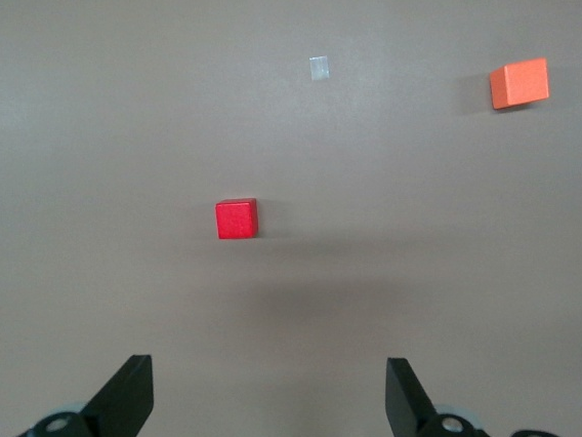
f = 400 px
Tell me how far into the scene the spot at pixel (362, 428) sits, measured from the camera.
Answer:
62.6cm
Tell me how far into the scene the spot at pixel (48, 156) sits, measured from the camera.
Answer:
60.0cm
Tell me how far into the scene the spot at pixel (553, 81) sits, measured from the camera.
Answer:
51.8cm
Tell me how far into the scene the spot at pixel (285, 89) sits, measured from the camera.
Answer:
55.2cm
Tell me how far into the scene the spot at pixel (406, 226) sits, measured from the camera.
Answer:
56.7cm
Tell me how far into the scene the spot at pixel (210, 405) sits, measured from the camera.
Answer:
64.5cm
